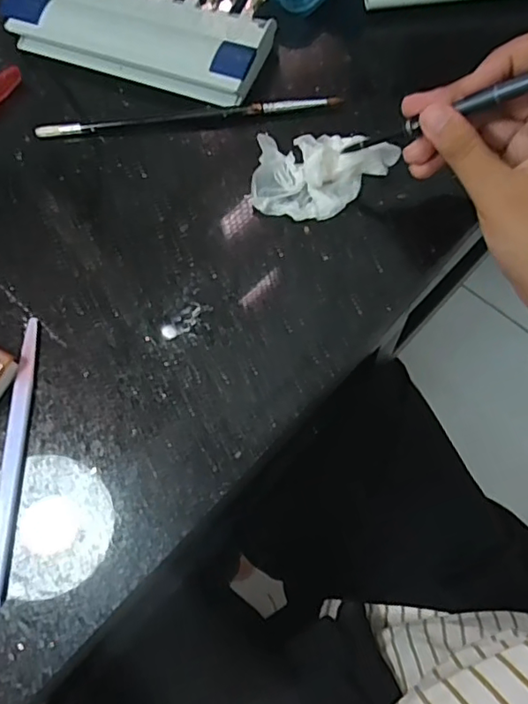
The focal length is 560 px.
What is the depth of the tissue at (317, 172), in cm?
31.4
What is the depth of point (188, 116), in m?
0.336
